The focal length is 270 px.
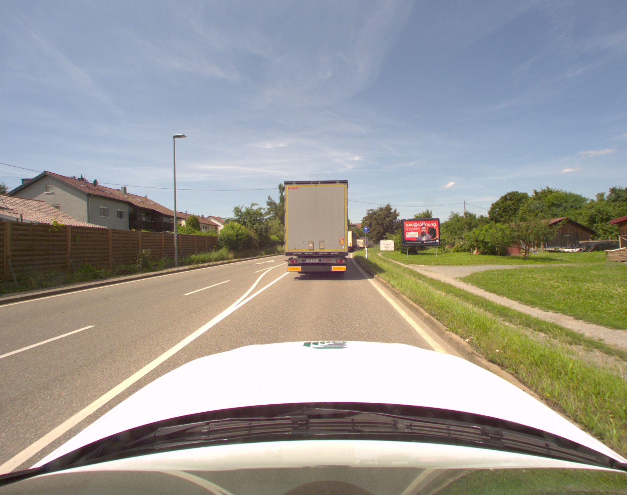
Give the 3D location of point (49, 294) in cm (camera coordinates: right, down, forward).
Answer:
(-786, 137, 825)

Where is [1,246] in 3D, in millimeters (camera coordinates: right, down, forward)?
(-9352, -45, 8314)

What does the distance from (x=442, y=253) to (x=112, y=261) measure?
33849 mm

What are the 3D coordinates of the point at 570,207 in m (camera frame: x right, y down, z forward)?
(44.77, -6.81, 45.07)

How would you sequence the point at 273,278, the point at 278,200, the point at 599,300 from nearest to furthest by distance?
the point at 599,300
the point at 273,278
the point at 278,200

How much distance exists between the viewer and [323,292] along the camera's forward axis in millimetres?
7982

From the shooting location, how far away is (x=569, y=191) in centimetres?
4667

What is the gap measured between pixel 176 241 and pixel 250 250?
12387 mm

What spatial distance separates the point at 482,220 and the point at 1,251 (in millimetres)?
79188

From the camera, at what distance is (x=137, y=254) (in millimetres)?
13961

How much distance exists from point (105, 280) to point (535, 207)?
64671mm

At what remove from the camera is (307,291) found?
8.30m

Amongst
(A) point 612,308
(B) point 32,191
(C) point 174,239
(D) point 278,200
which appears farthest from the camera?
(D) point 278,200

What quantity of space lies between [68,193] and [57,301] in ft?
109

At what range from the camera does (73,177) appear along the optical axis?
127 feet

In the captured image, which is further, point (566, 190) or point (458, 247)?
point (566, 190)

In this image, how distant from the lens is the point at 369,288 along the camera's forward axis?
8638 millimetres

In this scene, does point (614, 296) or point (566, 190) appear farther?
point (566, 190)

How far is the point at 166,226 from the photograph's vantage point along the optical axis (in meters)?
43.5

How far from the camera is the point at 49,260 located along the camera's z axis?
9.71 m

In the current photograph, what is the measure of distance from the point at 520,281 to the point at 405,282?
637cm

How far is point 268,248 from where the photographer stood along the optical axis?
1434 inches
